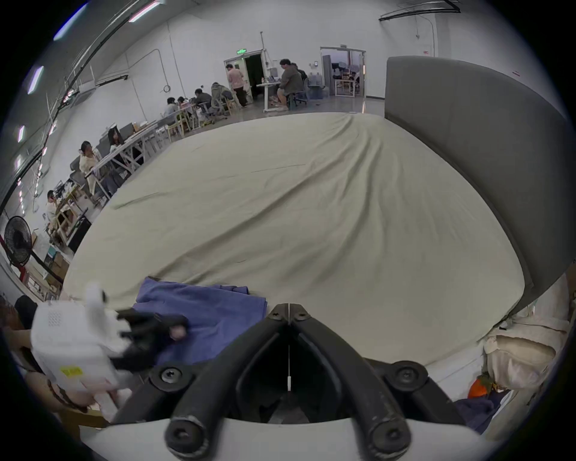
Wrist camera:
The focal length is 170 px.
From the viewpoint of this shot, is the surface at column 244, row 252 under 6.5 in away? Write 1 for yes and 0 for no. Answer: 0
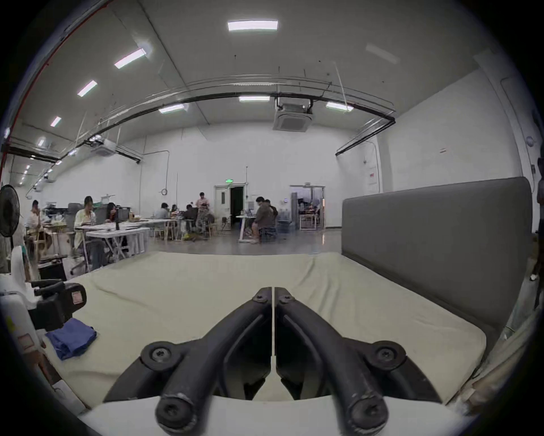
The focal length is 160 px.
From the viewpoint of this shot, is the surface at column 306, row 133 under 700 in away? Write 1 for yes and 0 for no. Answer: 1
